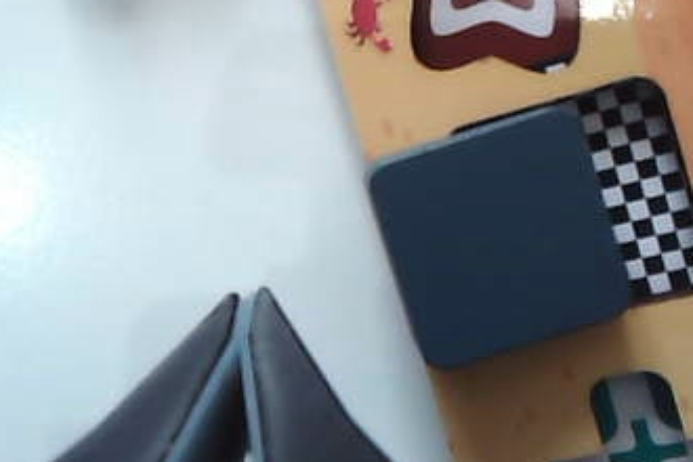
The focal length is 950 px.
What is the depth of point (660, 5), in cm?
14.2
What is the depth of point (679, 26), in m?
0.14
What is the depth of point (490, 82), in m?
0.15
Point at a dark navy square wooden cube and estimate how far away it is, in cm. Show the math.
Pixel: (490, 213)
Edges: (466, 130), (531, 341)
Size in pixels = sqrt((531 - 466)^2 + (341 - 130)^2) = 221 px
Physical size: about 3.2 cm
Depth = focal length * physical size / size in pixels = 950 * 3.2 / 221 = 13.8 cm
